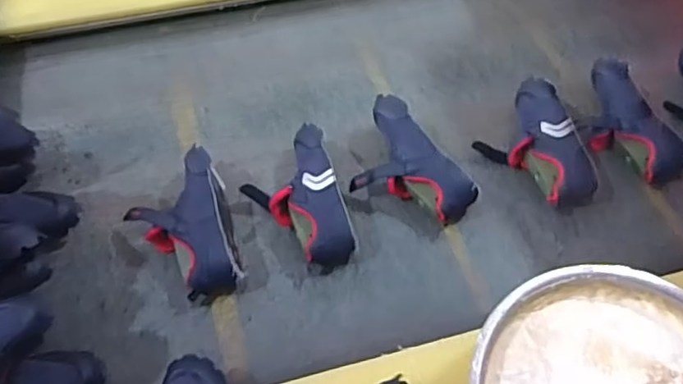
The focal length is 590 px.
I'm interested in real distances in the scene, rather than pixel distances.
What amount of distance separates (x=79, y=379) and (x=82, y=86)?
1.906 ft

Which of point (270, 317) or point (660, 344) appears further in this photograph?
point (270, 317)

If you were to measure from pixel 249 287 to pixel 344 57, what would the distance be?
49.7 centimetres

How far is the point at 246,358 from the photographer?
2.572 feet

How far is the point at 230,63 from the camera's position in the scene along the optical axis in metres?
1.112

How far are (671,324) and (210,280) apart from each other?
1.947ft

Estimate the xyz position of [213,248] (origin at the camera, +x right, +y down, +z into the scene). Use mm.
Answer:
(-180, 79, 824)

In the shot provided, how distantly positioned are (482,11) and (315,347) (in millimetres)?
806

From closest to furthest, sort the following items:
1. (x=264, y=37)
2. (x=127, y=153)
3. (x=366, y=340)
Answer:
(x=366, y=340)
(x=127, y=153)
(x=264, y=37)

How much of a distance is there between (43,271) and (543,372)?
64.8cm

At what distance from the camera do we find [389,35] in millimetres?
1166

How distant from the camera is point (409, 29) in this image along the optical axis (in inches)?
46.65

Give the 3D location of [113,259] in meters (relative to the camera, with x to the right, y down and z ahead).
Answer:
(-0.339, 0.101, 0.874)

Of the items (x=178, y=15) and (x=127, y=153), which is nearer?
(x=127, y=153)

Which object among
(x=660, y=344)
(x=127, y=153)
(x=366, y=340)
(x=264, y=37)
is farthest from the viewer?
(x=264, y=37)

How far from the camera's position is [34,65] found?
1.113 metres

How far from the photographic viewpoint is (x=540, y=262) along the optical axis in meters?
0.897

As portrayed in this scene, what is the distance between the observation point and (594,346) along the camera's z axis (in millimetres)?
701

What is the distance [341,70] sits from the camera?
3.598 feet

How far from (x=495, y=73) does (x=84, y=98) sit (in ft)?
2.517

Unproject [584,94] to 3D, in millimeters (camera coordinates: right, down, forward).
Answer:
(448, -179, 1081)

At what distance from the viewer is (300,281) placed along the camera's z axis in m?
0.859

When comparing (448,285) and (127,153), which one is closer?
(448,285)
